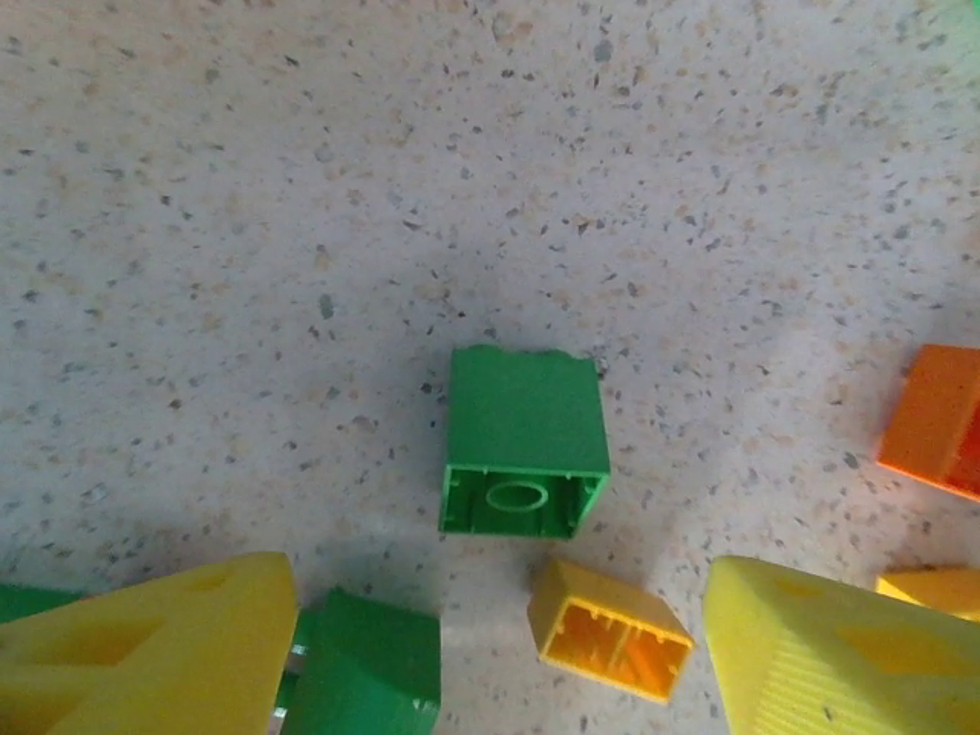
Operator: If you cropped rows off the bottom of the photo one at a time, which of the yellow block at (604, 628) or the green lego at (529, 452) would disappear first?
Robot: The yellow block
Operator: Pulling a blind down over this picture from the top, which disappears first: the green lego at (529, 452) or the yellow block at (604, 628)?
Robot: The green lego
